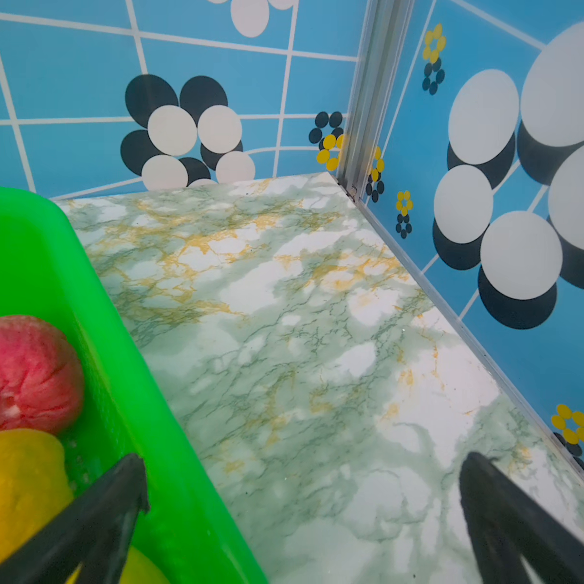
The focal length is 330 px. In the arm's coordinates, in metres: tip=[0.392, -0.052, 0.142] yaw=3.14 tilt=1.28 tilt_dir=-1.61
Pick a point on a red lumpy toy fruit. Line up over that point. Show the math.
Red lumpy toy fruit: at (0, 374)
Going straight down, the gripper lands at: (264, 561)
Error right in the picture ≈ -0.147 m
Error up in the picture ≈ 0.059 m
Picture right, in the arm's axes = (cos(yaw), sin(yaw)) = (cos(3.14), sin(3.14)) = (-1.000, 0.002)
Picture up, in the arm's axes = (-sin(yaw), cos(yaw)) = (-0.002, -1.000)
Move = error right × picture right + error up × picture up = -0.147 × (-1.000, 0.002) + 0.059 × (-0.002, -1.000) = (0.147, -0.059) m
New position = tip + move = (0.392, -0.052) + (0.147, -0.059) = (0.539, -0.111) m
Length of the move = √(0.147² + (-0.059)²) = 0.158 m
Lined up already (within 0.02 m)? 0.158 ≥ 0.02, so no
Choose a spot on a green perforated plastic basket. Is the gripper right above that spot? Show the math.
Green perforated plastic basket: at (26, 238)
Going straight down, the gripper lands at: (264, 561)
Error right in the picture ≈ -0.176 m
Error up in the picture ≈ 0.143 m
Picture right, in the arm's axes = (cos(yaw), sin(yaw)) = (cos(3.14), sin(3.14)) = (-1.000, 0.002)
Picture up, in the arm's axes = (-sin(yaw), cos(yaw)) = (-0.002, -1.000)
Move = error right × picture right + error up × picture up = -0.176 × (-1.000, 0.002) + 0.143 × (-0.002, -1.000) = (0.176, -0.143) m
New position = tip + move = (0.392, -0.052) + (0.176, -0.143) = (0.568, -0.195) m
Length of the move = √(0.176² + (-0.143)²) = 0.227 m
Lined up (within 0.02 m)? 0.227 ≥ 0.02, so no
